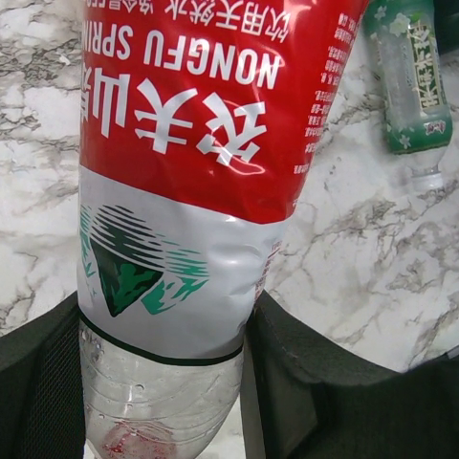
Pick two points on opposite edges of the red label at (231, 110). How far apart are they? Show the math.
Actual size ≈ 5.2 cm
Opposite edges: (82, 108), (327, 112)
Size in the image = √((327 − 82)² + (112 − 108)²) = 245 px
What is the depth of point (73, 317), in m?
0.103
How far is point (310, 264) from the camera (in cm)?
43.8
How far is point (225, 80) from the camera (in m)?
0.075
